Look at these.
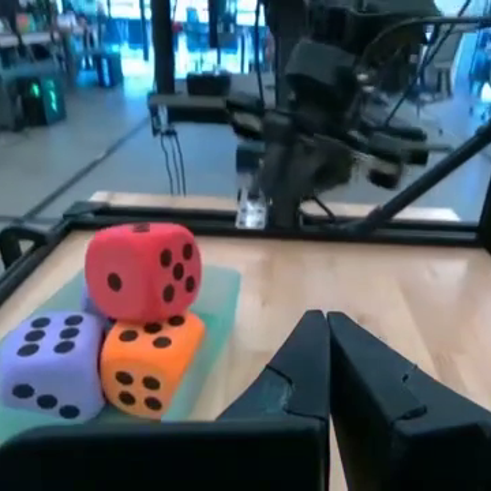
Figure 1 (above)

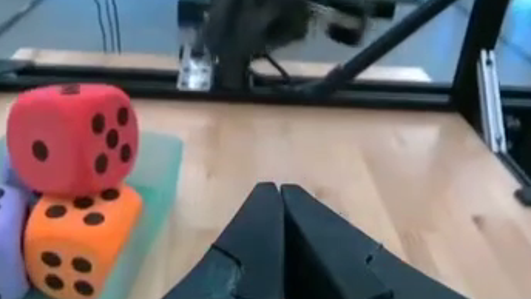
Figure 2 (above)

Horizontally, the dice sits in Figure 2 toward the left.
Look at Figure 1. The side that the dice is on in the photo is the left.
